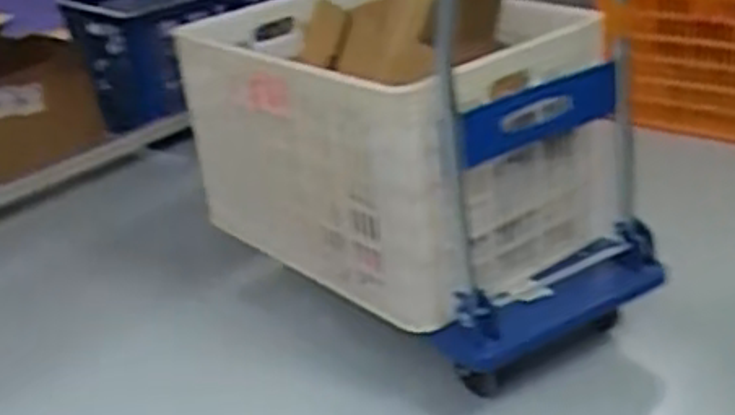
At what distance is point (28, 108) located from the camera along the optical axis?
2.496 metres

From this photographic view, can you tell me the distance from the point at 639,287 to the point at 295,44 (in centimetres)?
85.8

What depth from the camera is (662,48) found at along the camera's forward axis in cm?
233.0

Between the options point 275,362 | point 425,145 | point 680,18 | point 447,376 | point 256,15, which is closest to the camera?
point 425,145

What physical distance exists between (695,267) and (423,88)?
61.1 cm

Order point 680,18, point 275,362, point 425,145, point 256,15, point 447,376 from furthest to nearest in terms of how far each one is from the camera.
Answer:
point 680,18, point 256,15, point 275,362, point 447,376, point 425,145

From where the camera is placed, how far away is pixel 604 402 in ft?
4.932

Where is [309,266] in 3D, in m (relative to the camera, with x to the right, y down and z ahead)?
(-0.107, 0.108, 1.721)

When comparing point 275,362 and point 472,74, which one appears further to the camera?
point 275,362

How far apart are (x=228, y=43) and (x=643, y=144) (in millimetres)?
786

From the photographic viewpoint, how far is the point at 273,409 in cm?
171.1

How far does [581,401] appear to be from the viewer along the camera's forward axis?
1.508m

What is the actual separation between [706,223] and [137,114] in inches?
71.62

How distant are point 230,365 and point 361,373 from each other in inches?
11.58

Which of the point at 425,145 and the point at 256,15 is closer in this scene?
the point at 425,145

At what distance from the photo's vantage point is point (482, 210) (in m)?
1.465

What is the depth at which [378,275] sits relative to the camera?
60.67 inches

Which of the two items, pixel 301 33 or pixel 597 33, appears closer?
pixel 597 33

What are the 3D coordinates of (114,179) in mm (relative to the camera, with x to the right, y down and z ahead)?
(-680, -74, 2495)

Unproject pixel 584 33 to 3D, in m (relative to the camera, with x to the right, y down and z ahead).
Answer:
(0.358, -0.287, 1.557)

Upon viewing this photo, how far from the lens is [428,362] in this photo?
1.507 meters

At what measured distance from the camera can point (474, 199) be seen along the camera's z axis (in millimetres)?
1434

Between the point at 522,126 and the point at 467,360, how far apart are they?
0.376m
